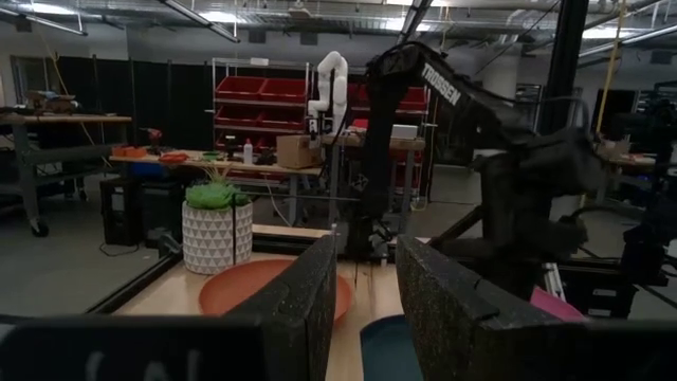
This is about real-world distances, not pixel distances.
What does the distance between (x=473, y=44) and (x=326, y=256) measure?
18.032 ft

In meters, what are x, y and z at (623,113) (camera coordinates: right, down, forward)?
(3.752, -1.062, 4.497)

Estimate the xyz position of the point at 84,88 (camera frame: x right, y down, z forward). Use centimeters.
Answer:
(-333.5, -136.8, 439.6)

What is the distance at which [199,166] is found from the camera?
2.68 m

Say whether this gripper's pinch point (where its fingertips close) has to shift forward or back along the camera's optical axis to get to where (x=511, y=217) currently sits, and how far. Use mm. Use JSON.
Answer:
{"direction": "forward", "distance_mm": 305}

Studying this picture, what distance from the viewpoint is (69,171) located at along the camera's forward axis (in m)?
3.48

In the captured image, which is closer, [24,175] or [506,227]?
[506,227]

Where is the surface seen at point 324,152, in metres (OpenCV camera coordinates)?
(-0.137, -0.332, 2.796)

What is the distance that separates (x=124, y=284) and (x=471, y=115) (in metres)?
0.61

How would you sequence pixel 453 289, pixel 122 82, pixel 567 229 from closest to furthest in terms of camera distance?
pixel 453 289, pixel 567 229, pixel 122 82

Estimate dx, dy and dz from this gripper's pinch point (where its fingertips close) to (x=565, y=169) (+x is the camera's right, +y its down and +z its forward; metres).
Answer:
(0.236, -0.045, 0.263)

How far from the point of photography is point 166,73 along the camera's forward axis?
14.585 feet

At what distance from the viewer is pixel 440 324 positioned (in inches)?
2.88

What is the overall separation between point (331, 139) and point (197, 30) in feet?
11.76

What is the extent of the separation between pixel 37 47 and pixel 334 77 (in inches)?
181.25

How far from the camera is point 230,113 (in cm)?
434.9

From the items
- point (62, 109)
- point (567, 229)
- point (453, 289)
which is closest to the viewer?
point (453, 289)

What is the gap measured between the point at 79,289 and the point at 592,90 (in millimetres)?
5859

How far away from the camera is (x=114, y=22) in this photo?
4805mm

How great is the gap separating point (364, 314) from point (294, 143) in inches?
89.66

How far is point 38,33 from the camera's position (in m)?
4.60

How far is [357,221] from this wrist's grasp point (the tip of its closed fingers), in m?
0.63

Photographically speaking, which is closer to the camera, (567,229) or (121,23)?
(567,229)

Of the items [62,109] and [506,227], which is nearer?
[506,227]

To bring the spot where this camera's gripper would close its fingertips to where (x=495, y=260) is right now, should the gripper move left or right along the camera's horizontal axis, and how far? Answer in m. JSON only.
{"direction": "right", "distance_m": 0.174}

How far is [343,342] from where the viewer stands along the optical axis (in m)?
0.47

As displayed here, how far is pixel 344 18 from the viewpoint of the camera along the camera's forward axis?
4.62 metres
